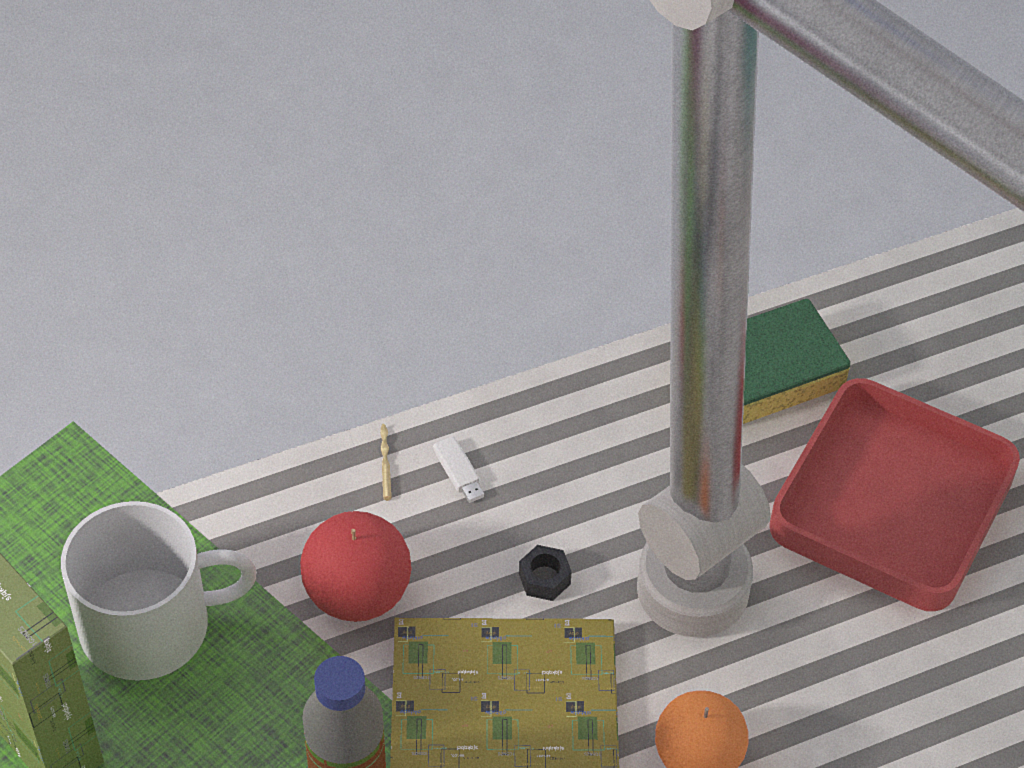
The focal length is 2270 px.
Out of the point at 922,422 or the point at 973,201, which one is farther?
the point at 973,201

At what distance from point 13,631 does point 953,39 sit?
7.158 ft

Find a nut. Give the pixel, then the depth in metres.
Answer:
[545,560], 1.575 metres

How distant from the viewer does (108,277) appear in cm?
293.0

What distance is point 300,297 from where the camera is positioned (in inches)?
114.82

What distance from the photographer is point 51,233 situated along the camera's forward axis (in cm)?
297.3

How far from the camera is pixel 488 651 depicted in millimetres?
1525

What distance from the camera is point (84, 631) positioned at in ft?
4.91

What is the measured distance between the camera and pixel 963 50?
3.20 meters

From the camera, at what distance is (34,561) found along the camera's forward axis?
5.170 feet

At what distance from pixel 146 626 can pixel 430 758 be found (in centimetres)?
20.3

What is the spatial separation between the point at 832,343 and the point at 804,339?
0.067ft

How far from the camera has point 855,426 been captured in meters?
1.65

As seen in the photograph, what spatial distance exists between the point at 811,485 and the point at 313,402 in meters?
1.28

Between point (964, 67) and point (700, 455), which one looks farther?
point (700, 455)

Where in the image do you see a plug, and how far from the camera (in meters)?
(458, 468), 1.619 meters

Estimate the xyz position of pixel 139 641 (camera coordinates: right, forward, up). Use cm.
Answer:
(-24.3, 148.2, -16.8)

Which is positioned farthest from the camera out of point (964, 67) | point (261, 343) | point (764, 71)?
point (764, 71)

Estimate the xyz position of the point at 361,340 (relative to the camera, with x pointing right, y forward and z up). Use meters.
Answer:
(-0.191, 2.877, 0.055)
